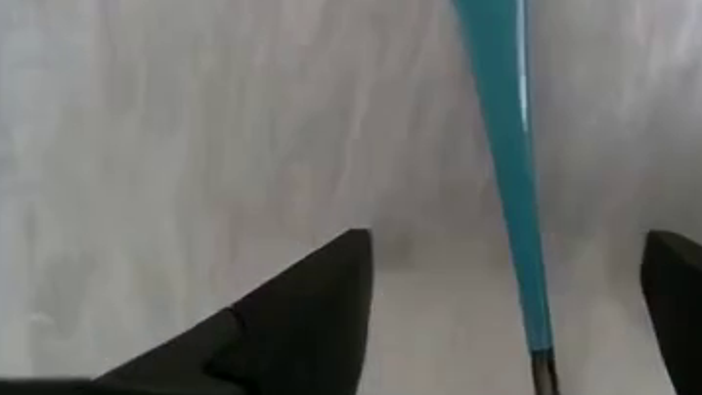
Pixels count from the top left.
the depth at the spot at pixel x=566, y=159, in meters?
0.093 meters
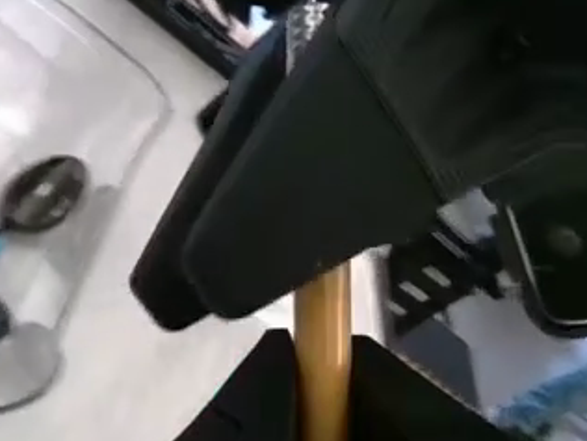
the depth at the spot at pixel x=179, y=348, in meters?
0.391 meters
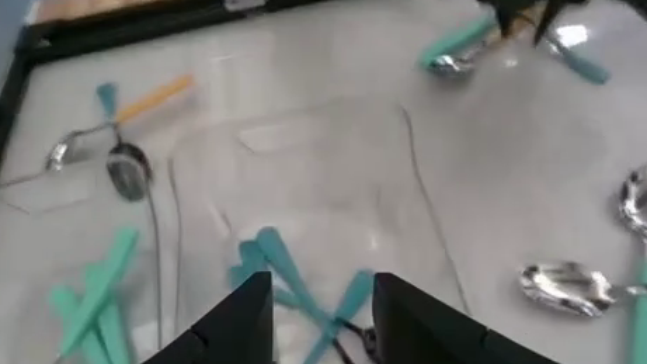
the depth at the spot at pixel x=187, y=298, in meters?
0.350 meters
